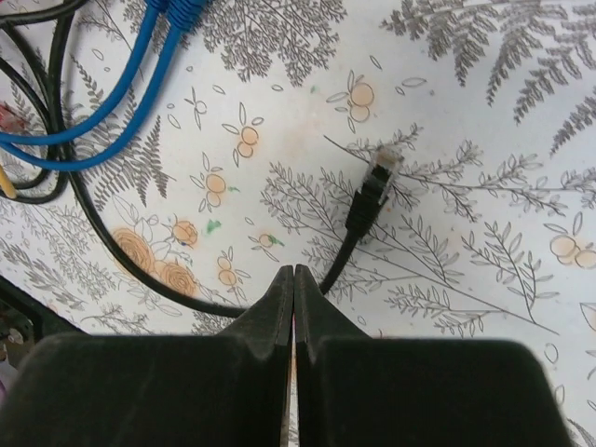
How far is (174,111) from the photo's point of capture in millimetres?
199

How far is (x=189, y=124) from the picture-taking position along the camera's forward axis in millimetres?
199

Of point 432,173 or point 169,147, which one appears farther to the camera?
point 169,147

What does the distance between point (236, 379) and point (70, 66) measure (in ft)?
0.819

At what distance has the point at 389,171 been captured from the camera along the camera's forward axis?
149 millimetres

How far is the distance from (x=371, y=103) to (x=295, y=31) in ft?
0.151

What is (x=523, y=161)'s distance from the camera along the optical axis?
0.472 feet

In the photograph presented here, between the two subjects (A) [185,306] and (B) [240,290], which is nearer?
(B) [240,290]

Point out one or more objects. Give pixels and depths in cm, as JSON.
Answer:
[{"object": "loose black plug", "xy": [372, 185], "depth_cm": 15.2}]

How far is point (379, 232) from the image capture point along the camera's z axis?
179mm

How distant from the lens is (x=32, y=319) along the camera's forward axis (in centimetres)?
34.4

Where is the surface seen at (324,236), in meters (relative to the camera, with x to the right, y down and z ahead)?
(0.014, 0.004, 0.191)

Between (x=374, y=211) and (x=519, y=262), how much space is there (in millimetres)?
67

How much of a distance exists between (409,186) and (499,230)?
0.043 metres

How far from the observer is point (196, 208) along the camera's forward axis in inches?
8.62

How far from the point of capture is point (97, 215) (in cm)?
25.4

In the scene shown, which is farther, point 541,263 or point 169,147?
point 169,147

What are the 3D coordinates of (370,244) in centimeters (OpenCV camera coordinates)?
(3.6, 0.8, 18.3)
